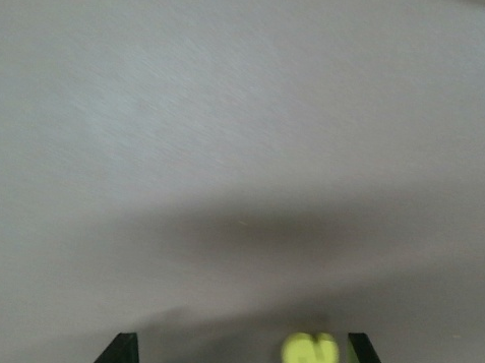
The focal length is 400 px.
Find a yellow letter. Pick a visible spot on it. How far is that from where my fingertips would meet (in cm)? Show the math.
Where the fingertips would meet: pixel (242, 344), depth: about 16.4 cm
Yellow letter: pixel (310, 356), depth: about 18.4 cm
Ahead = object depth - fingertip depth = 18.4 - 16.4 = 2.0 cm
Right of the fingertips: about 3.1 cm
Down from the fingertips: about 1.3 cm
Straight-line distance = sqrt(ahead^2 + right^2 + down^2) = sqrt(2.0^2 + 3.1^2 + 1.3^2) = 3.9 cm
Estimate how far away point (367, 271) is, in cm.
19.5
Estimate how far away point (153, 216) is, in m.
0.18
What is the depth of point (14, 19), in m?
0.17
